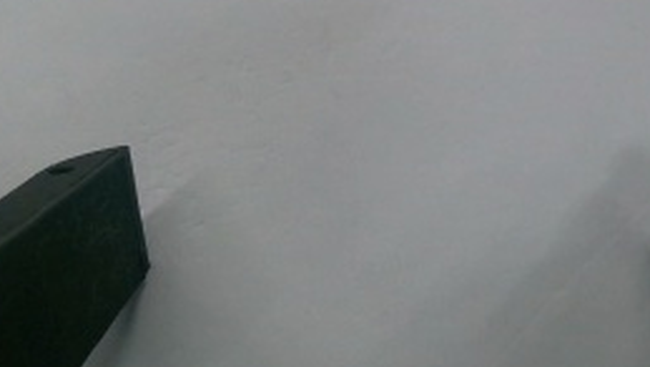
In this image, is the point at (292,59) over 5 centimetres away from the camera?
Yes.

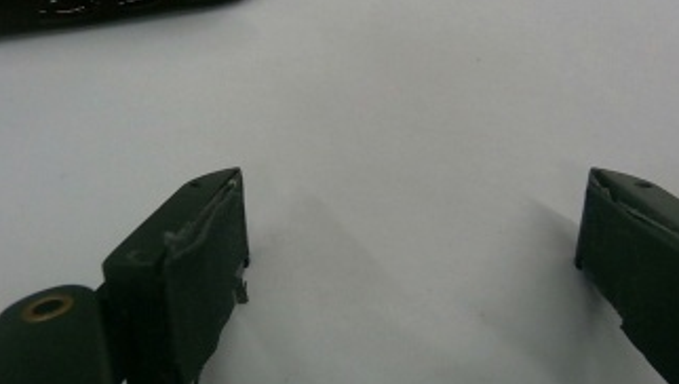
In this image, is the point at (639,220) over 5.4 centimetres away from the camera?
Yes.

